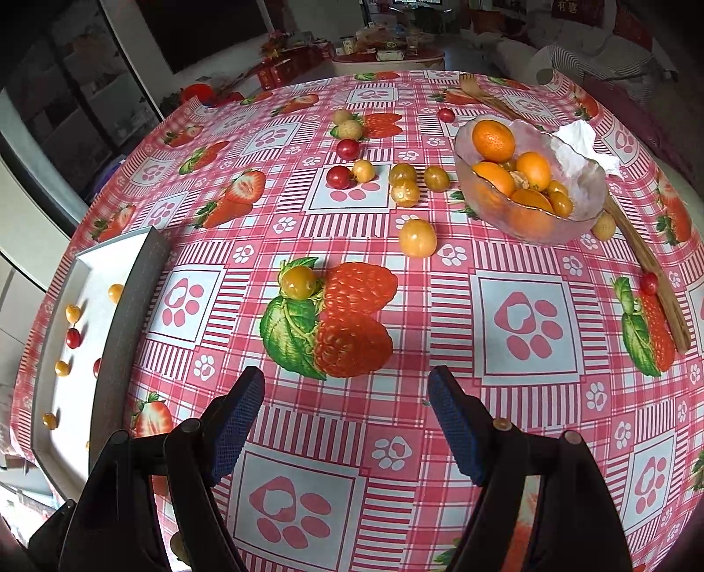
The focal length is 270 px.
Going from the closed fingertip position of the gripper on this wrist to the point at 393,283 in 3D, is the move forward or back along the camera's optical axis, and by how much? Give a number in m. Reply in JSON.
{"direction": "forward", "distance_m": 0.037}

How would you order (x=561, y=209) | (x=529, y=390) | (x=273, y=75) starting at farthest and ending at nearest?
1. (x=273, y=75)
2. (x=561, y=209)
3. (x=529, y=390)

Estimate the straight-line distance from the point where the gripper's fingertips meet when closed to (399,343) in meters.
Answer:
0.037

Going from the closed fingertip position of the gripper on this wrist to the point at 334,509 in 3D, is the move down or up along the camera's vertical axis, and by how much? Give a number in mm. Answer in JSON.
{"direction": "down", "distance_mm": 72}

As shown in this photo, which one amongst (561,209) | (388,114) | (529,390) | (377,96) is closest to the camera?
(529,390)

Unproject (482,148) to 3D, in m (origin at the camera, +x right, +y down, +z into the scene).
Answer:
(0.103, -0.114, 0.160)

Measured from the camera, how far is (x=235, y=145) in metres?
0.322

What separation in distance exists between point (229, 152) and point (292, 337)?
0.305 metres

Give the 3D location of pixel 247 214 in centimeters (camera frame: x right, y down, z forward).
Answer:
(-9.0, -8.0, 22.9)

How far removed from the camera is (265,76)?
207.4 cm

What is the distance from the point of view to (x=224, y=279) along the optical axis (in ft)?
0.645

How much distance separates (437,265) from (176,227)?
268mm

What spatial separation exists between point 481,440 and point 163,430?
19.5cm

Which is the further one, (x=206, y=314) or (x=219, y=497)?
(x=206, y=314)

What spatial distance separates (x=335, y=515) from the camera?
0.108 m

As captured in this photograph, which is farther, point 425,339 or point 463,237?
point 463,237

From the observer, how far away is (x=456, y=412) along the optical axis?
0.266ft

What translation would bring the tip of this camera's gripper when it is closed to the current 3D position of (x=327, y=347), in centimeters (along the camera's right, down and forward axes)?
(-1.1, -0.9, 2.5)

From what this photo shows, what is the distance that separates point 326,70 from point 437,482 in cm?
348.0

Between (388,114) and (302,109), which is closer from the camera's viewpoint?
(388,114)

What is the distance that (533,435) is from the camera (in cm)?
6.5

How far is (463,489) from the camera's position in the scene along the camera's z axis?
0.102 m

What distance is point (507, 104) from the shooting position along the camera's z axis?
270 millimetres

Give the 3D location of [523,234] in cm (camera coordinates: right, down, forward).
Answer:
(11.2, -4.2, 13.9)

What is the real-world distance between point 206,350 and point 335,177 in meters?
0.167

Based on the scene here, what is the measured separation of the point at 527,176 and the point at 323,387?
21.4 cm

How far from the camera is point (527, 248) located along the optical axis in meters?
0.158
